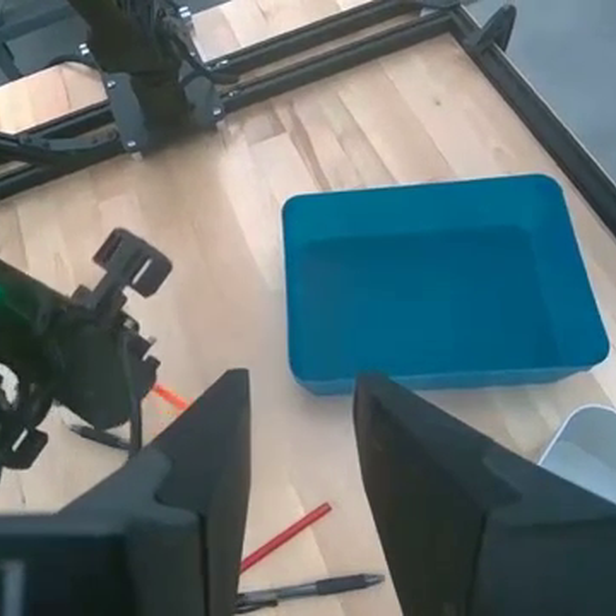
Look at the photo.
Question: How far does the TCP still need to travel forward to reach the level of the red pencil at <320, 510>?
Answer: About 288mm.

Question: In this wrist-cam shot, is the red pencil at <320, 510> on the left or the right side of the fingers?
Answer: Right, I think.

Question: Give the vertical distance between the gripper's pointing direction and the red pencil at <320, 510> in the hand-mounted camera view.
Answer: Roughly 273mm down.

